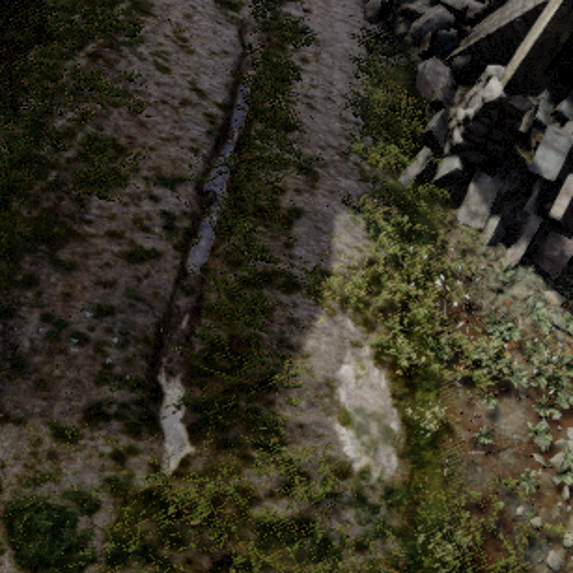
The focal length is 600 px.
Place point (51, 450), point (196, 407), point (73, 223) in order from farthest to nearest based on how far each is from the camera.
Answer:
point (73, 223)
point (196, 407)
point (51, 450)

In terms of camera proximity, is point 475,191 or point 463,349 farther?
point 475,191

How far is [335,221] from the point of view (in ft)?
21.7

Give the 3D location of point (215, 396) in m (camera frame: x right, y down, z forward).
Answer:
(-0.59, 0.96, 5.14)

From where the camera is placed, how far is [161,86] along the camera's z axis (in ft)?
23.3

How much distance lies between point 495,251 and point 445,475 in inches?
122

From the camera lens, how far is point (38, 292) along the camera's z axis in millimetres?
5302

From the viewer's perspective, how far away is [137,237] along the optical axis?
5.88 meters

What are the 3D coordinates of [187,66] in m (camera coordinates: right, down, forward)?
(-1.08, -2.47, 7.41)

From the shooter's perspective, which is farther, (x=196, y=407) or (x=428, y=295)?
(x=428, y=295)

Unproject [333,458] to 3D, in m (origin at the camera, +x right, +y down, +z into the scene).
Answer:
(0.41, 1.50, 5.02)

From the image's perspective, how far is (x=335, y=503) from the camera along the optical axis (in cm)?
480

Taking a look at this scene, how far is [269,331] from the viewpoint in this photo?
18.3 feet

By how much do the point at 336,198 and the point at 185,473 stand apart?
3.49 meters

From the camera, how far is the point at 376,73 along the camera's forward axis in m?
8.25

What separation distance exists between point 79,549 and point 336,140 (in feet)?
17.0

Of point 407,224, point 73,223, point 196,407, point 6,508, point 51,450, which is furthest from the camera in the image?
point 407,224

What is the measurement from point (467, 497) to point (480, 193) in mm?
3862

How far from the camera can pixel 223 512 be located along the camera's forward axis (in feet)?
14.9

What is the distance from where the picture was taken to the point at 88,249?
5676 millimetres

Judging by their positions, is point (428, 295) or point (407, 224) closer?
point (428, 295)

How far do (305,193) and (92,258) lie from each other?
236cm

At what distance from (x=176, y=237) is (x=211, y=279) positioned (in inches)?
20.3
